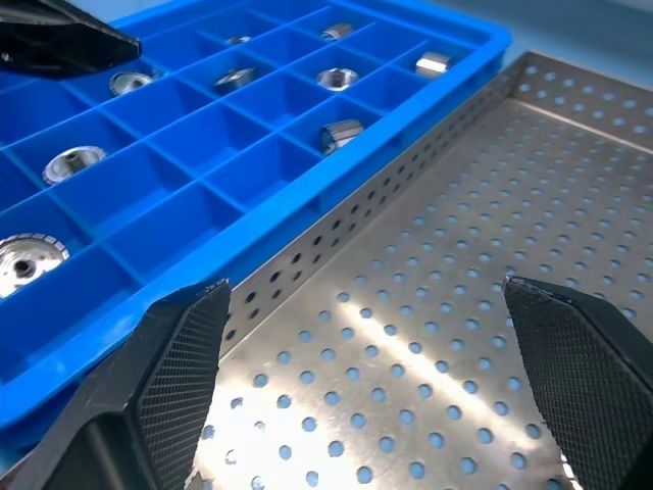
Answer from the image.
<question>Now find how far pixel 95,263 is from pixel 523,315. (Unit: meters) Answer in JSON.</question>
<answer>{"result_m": 0.186}</answer>
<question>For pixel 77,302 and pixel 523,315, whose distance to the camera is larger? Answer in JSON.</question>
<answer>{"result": "pixel 77,302"}</answer>
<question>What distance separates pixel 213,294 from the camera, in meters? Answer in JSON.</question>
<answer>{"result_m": 0.089}</answer>
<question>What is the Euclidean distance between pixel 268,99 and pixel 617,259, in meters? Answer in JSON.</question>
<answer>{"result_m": 0.261}</answer>
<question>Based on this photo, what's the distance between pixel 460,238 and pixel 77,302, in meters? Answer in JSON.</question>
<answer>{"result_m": 0.219}</answer>
